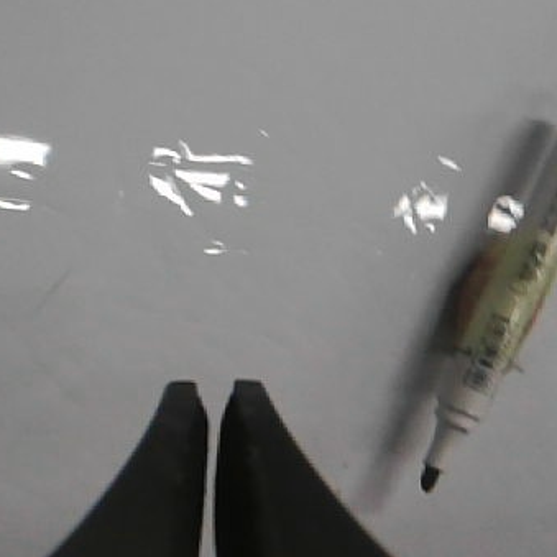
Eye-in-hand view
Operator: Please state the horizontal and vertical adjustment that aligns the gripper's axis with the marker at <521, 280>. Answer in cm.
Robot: right 9 / down 3
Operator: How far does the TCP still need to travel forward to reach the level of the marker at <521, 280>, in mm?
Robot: 115
